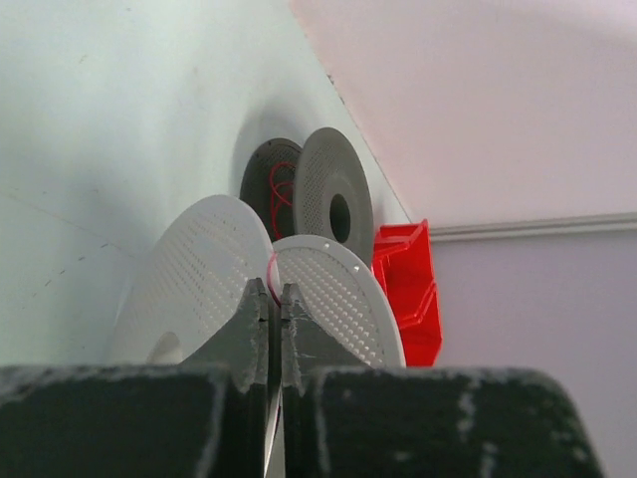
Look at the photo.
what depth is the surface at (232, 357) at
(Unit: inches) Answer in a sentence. The distance from the camera to the surface at (232, 357) is 3.3 inches.
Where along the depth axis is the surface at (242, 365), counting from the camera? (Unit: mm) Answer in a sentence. From the viewpoint of this photo, the surface at (242, 365) is 79 millimetres away.
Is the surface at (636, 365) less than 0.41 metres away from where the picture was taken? No.
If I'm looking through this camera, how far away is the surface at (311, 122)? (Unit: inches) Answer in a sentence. The range from the camera to the surface at (311, 122) is 22.6 inches.
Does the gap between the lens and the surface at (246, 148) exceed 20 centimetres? Yes.
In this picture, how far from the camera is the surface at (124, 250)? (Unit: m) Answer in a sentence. Looking through the camera, the surface at (124, 250) is about 0.295 metres away.
